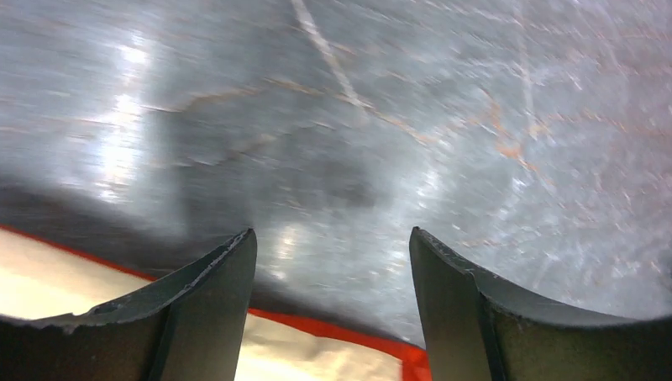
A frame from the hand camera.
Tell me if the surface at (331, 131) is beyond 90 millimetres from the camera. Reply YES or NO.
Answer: YES.
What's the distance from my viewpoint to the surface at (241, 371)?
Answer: 167 millimetres.
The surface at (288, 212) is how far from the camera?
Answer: 153 millimetres.
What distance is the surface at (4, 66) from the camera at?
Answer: 109 millimetres.
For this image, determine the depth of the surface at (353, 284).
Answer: 177 millimetres.
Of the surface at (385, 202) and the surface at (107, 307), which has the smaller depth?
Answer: The surface at (107, 307).
